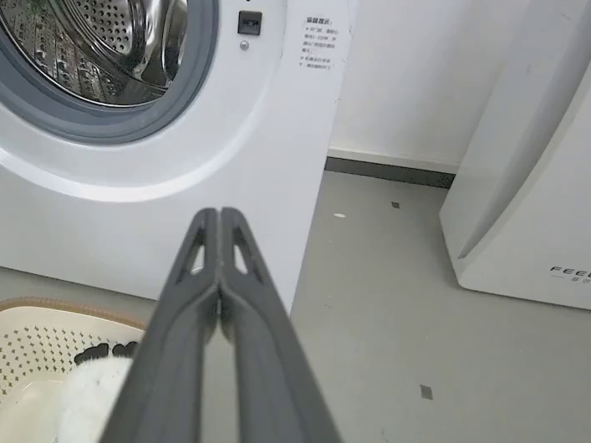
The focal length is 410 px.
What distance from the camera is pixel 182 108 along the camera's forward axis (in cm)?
45.1

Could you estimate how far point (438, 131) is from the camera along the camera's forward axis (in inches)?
38.74

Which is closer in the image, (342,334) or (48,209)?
(48,209)

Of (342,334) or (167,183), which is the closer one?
(167,183)

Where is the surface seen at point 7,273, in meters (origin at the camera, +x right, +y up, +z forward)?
(-0.528, -0.100, 0.675)

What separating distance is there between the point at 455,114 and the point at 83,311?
84.0cm

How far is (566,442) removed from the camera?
0.65 m

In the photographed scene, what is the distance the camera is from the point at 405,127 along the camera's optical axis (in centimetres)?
98.3

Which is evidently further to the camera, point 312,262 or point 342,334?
point 312,262

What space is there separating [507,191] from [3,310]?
0.76 m

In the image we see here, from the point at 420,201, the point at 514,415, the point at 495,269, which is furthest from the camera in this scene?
the point at 420,201

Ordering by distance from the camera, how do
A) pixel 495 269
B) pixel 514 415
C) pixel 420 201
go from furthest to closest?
pixel 420 201, pixel 495 269, pixel 514 415

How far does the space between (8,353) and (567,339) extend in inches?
34.76

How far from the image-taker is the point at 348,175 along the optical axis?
108.9cm

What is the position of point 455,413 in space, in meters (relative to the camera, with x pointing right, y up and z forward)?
(0.225, -0.275, 0.656)

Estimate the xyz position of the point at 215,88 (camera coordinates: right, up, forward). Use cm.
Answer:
(-8.6, 14.5, 43.3)

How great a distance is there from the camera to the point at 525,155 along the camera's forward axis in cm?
66.9

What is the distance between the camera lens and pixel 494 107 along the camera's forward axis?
2.452 feet

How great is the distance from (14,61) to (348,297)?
66.2 centimetres

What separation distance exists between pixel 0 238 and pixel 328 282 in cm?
58.8

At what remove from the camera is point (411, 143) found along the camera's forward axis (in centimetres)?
100.8

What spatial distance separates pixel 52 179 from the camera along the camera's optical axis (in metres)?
0.52

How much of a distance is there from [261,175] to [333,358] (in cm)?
35.3
